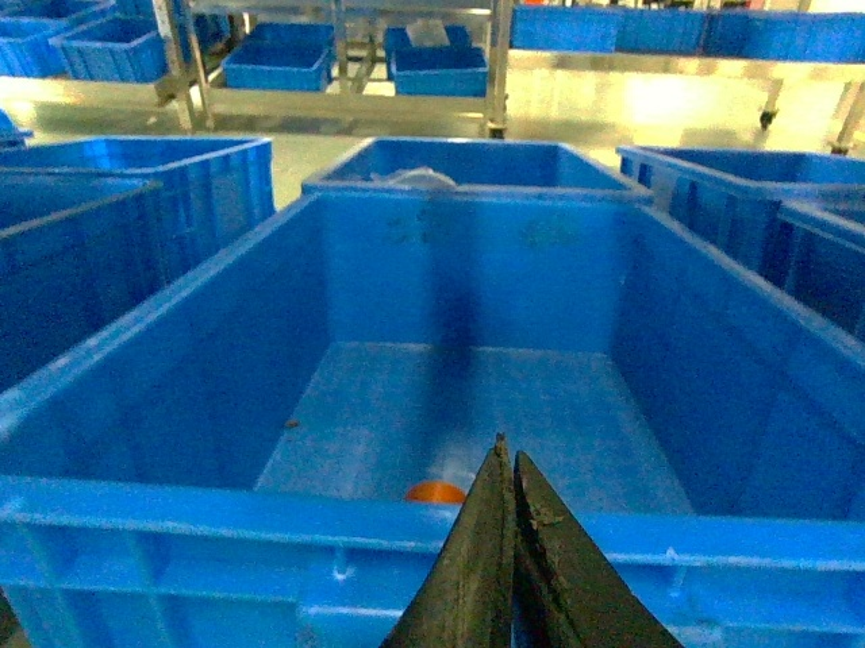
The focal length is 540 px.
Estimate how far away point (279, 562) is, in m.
0.136
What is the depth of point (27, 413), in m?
0.168
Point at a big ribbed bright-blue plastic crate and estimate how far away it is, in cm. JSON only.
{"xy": [538, 169], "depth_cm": 92.4}
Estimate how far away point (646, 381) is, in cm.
46.1
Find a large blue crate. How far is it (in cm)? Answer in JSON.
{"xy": [725, 192], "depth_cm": 59.6}
